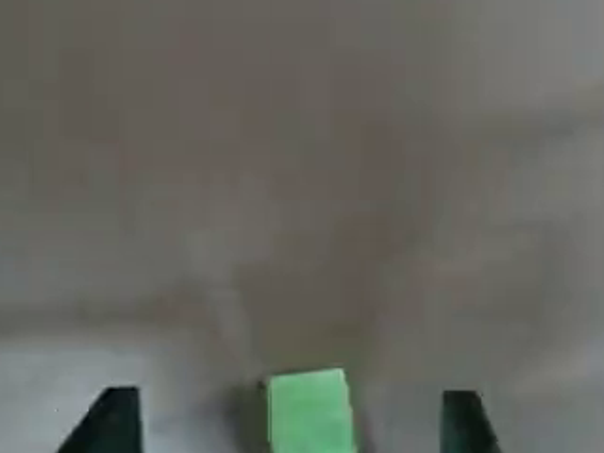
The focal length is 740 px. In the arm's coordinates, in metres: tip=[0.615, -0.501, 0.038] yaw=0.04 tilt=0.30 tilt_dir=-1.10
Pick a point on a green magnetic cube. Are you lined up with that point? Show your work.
Green magnetic cube: pixel (308, 423)
Going straight down, the gripper lands at: (285, 323)
Error right in the image ≈ 0.004 m
Error up in the image ≈ -0.019 m
Image right, in the arm's axes = (cos(yaw), sin(yaw)) = (cos(0.04), sin(0.04)) = (0.999, 0.040)
Image up, in the arm's axes = (-sin(yaw), cos(yaw)) = (-0.040, 0.999)
Move = error right * image right + error up * image up = 0.004 * (0.999, 0.040) + (-0.019) * (-0.040, 0.999) = (0.005, -0.019) m
Goal = tip + move = (0.615, -0.501) + (0.005, -0.019) = (0.620, -0.520) m
Length of the move = sqrt(0.005^2 + (-0.019)^2) = 0.01965 m
Lined up (within 0.02 m)? 0.01965 < 0.02, so yes
